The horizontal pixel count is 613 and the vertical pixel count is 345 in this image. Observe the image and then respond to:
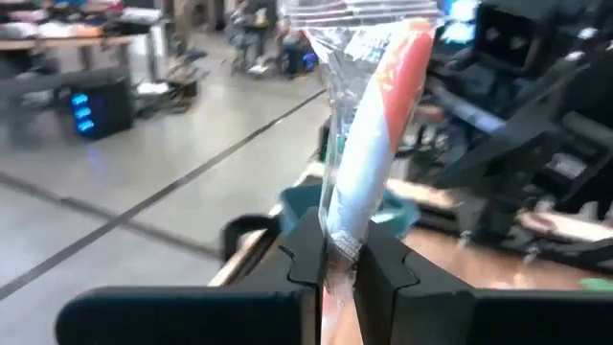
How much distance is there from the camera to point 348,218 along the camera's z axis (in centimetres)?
8.0

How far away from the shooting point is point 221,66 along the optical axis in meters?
5.360

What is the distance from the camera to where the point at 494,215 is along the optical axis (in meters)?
0.544

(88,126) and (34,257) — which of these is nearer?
(34,257)

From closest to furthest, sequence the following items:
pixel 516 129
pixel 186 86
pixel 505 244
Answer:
pixel 516 129 < pixel 505 244 < pixel 186 86

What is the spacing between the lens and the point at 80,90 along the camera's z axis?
267.3cm

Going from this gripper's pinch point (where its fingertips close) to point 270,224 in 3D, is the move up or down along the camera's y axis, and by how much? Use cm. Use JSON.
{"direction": "down", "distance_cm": 6.4}

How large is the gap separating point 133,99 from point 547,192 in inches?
139.90

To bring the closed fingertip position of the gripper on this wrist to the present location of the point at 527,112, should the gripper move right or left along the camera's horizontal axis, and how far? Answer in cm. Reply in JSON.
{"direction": "right", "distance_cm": 13.2}

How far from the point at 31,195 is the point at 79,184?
265 mm

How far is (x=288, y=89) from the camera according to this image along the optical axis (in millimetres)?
5240

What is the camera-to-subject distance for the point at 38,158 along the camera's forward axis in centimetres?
245.8

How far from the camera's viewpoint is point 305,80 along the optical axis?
5.817 m

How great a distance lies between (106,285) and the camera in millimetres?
1451

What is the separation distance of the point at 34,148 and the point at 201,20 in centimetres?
344.4

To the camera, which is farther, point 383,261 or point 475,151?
point 475,151

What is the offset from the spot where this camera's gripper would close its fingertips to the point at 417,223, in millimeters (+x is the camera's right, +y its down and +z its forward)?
(201, 75, 491)

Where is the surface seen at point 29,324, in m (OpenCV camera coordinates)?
(-1.130, 0.605, 1.245)

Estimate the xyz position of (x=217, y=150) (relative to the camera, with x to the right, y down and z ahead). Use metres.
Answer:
(-0.853, -0.227, 2.921)

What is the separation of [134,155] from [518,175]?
2.965 m

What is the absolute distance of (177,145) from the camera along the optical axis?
9.656ft

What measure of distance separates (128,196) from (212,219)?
0.653 m

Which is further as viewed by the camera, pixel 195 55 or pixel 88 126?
pixel 195 55

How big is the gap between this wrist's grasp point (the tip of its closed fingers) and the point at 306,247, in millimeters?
36

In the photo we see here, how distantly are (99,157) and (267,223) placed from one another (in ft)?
8.758

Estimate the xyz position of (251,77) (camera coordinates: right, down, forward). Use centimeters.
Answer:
(-102.6, -176.0, 557.2)

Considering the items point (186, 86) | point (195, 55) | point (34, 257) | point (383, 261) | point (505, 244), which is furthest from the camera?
point (195, 55)
